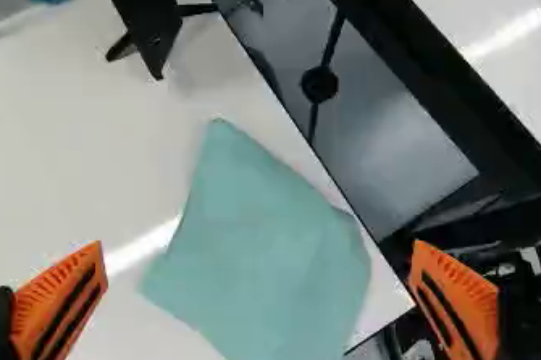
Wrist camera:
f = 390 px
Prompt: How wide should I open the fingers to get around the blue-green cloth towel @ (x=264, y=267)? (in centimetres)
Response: 20.3 centimetres

